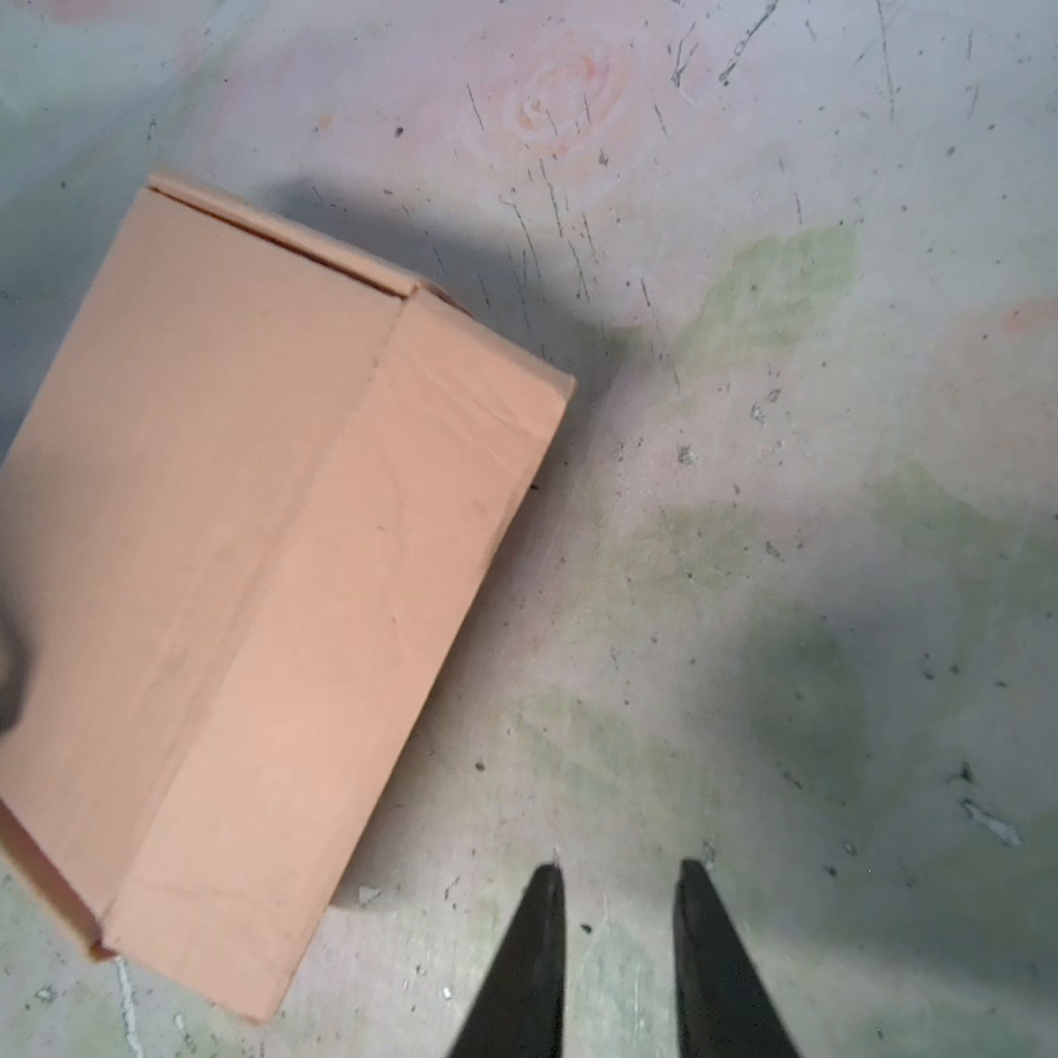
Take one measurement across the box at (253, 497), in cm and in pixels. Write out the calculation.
Physical span ≈ 15.3 cm
Edges: (54, 911), (369, 257)
Span in pixels = √((369 − 54)² + (911 − 257)²) = 726 px
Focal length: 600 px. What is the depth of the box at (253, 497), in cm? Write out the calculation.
Distance = focal length × physical span ÷ span in pixels = 600 × 15.3 ÷ 726 = 12.6 cm
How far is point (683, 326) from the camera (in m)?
0.158
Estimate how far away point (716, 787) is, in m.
0.139
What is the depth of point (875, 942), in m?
0.126
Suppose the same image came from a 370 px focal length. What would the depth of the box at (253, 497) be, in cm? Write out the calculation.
Distance = focal length × physical span ÷ span in pixels = 370 × 15.3 ÷ 726 = 7.8 cm
